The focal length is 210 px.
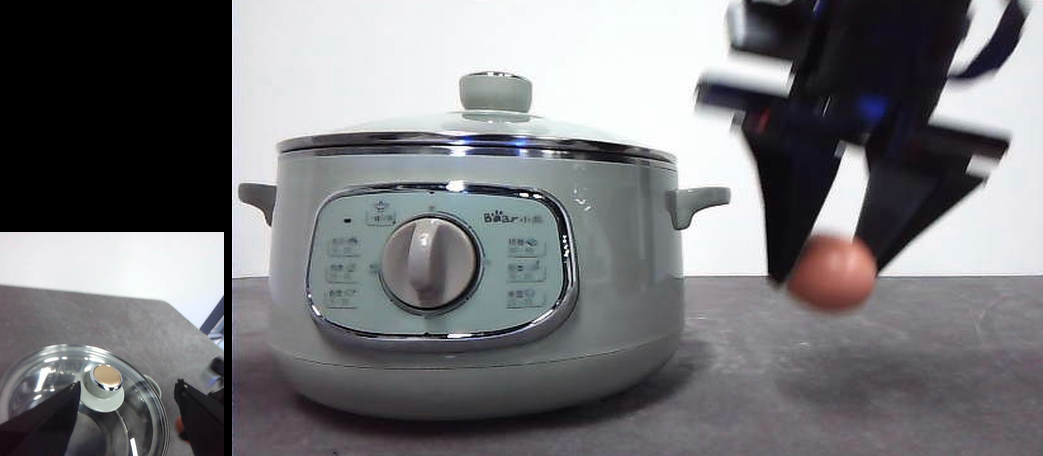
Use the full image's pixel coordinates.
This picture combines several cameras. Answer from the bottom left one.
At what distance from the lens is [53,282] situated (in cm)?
79.5

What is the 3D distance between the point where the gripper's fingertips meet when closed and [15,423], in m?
0.067

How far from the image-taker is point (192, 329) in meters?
1.004

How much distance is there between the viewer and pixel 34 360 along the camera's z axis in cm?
33.5

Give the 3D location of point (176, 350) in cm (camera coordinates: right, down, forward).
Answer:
(24.7, 2.4, 79.6)

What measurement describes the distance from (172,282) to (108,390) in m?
0.992

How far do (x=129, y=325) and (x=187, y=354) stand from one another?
9.95 inches

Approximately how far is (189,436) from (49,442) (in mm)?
71

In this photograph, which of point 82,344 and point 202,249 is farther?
point 202,249

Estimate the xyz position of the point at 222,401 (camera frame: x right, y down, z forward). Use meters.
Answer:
(0.162, 0.084, 0.300)

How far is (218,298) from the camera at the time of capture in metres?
1.444

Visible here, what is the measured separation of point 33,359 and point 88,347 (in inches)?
3.99

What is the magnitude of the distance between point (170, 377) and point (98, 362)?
0.335 meters

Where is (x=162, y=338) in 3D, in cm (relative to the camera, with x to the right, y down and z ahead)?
(19.8, -2.1, 82.3)

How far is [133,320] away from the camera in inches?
33.56

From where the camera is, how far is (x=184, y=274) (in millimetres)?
1113

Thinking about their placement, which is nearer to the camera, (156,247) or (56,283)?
(56,283)

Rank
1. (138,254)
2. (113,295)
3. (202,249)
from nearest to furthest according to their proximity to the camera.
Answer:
(138,254)
(113,295)
(202,249)

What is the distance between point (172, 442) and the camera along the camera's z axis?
470mm

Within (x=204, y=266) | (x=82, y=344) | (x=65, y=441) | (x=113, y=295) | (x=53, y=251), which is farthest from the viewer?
(x=204, y=266)

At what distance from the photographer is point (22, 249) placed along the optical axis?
671 mm

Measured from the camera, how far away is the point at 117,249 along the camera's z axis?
829 mm

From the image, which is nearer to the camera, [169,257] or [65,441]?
[65,441]

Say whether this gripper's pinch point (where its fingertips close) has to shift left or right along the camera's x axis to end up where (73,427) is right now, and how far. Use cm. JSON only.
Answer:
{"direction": "left", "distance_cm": 3.2}

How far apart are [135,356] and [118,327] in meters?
0.145

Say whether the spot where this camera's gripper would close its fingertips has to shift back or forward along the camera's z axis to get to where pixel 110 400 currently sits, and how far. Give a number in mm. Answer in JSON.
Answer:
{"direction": "forward", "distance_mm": 150}

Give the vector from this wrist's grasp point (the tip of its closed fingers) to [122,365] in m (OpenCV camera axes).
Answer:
(0.010, 0.013, 0.268)
